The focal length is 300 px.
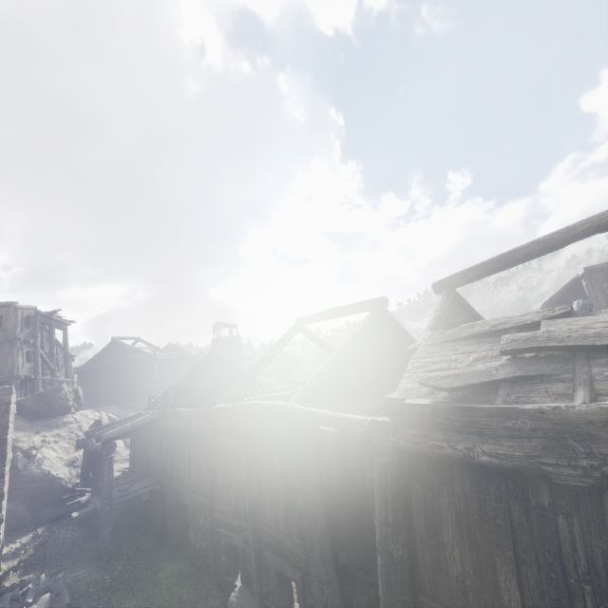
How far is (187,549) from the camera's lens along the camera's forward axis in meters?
11.4

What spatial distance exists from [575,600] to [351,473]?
4.77 m

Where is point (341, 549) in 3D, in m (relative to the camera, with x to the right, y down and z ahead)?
(0.85, 5.54, 6.86)

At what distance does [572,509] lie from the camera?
3.52 meters

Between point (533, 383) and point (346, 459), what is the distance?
5.03 m

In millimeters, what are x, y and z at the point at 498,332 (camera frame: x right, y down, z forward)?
(3637, 542, 5691)

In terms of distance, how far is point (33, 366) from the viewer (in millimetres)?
24203

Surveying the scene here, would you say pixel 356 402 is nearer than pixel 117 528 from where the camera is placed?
Yes

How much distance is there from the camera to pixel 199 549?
10.2 m

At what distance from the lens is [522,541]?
3.83 m

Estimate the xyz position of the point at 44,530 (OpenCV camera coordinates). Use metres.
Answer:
(-12.32, 10.74, 14.41)

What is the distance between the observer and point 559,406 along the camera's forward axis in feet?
12.2

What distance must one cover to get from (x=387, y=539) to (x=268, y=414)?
3.90 metres

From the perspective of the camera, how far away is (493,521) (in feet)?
13.2

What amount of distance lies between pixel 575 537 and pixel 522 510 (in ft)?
1.65

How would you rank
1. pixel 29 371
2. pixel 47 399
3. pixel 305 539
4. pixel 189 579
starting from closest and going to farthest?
pixel 305 539, pixel 189 579, pixel 47 399, pixel 29 371

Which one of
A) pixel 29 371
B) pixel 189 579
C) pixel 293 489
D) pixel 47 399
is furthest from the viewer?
pixel 29 371

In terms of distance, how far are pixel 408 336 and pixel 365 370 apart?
296cm

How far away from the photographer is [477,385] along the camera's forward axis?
184 inches

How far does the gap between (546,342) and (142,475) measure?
1774 centimetres

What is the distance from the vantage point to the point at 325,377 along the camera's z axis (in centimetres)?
833

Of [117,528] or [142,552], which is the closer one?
[142,552]

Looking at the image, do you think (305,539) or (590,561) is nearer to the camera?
(590,561)
